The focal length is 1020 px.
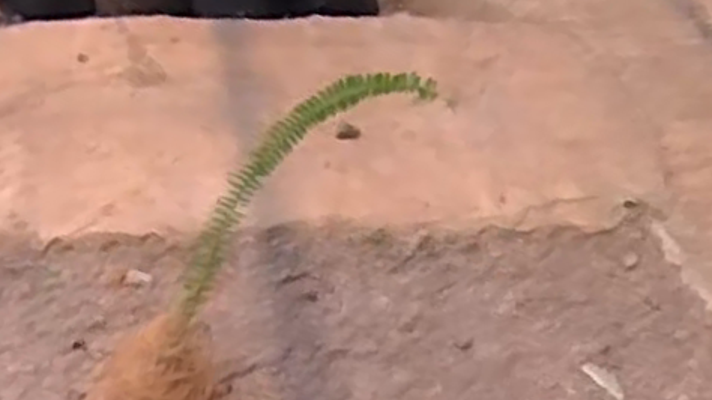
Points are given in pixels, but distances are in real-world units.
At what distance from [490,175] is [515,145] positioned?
0.244 ft

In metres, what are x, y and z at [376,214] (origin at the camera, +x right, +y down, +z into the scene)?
(0.024, 0.017, 1.224)

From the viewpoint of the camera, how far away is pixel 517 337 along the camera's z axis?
112.9 centimetres

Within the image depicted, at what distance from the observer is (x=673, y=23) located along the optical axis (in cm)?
166.2

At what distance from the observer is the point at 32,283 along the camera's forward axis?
3.626 ft

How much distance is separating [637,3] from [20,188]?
1051 millimetres

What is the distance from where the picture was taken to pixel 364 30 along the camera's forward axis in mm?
1526

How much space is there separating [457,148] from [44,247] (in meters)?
0.531

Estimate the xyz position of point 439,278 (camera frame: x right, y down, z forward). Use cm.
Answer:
(9.6, 9.1, 117.3)

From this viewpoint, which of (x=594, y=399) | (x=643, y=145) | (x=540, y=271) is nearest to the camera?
(x=594, y=399)

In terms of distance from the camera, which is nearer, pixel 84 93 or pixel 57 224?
pixel 57 224

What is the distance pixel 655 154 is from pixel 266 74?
0.536m

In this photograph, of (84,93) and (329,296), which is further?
(84,93)

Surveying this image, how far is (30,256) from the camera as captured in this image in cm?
112.3

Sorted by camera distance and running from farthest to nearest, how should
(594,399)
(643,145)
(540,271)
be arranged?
(643,145)
(540,271)
(594,399)

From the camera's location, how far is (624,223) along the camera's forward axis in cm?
127.8

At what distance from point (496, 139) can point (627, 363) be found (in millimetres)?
357

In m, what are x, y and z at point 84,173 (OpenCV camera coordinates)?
(-0.328, -0.032, 1.215)

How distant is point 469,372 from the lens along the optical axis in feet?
3.564

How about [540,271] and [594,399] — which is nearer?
[594,399]

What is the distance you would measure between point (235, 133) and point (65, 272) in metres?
0.288

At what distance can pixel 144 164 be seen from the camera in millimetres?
1232

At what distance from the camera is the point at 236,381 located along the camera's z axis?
3.385 ft
